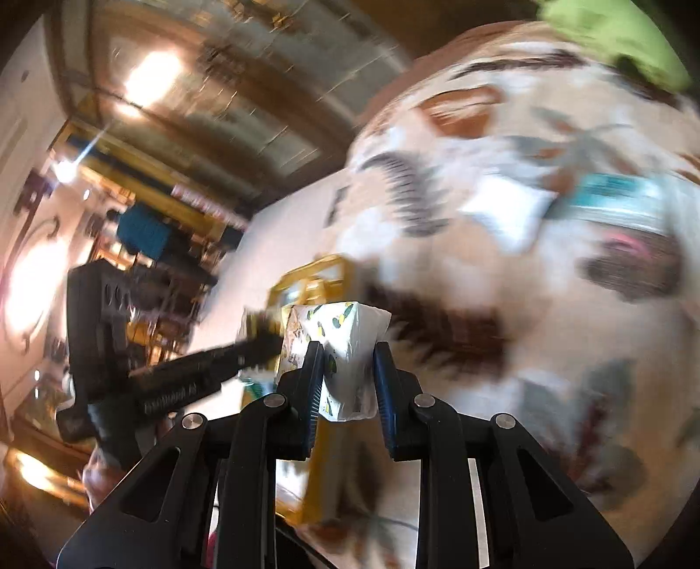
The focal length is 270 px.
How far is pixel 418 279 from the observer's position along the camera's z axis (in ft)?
0.822

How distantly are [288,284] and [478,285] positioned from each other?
0.264m

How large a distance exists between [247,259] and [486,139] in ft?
6.896

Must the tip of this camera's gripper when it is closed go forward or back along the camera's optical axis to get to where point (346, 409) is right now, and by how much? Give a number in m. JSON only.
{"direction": "back", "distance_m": 0.018}

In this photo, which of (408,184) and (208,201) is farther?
(208,201)

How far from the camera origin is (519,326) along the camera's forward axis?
0.539 feet

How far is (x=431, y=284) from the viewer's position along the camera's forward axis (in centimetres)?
23.6

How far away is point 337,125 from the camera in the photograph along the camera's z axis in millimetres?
1154

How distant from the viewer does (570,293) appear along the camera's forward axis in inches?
5.59

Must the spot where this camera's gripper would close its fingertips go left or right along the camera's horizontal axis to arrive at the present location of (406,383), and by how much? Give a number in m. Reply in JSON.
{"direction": "right", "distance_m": 0.019}

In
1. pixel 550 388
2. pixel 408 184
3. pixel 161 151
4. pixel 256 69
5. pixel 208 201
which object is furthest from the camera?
pixel 208 201

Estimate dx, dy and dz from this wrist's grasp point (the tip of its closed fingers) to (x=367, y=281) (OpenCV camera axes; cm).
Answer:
(2.2, -4.2, 17.0)

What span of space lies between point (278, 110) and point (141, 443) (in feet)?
4.682

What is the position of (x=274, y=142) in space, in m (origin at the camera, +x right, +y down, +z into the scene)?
(-0.437, -0.856, 1.410)

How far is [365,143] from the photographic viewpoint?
42.4 cm

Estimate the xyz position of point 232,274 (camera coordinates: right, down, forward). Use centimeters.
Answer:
(-102.6, -10.0, 226.4)

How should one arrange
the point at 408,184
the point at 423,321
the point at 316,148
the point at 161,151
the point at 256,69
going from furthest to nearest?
the point at 161,151 → the point at 316,148 → the point at 256,69 → the point at 408,184 → the point at 423,321

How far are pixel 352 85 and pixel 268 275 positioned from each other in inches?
46.19

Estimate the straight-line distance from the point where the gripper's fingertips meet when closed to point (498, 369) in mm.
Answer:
115

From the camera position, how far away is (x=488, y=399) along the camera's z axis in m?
0.161

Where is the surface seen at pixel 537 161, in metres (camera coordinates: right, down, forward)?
(0.177, -0.115, 0.183)

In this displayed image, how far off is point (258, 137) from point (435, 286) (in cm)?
158.0

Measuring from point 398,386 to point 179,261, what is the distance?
296.8 centimetres

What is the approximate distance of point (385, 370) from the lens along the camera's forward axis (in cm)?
9.5

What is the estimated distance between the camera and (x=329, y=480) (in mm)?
207

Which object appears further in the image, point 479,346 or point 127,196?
point 127,196

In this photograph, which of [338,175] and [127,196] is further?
[127,196]
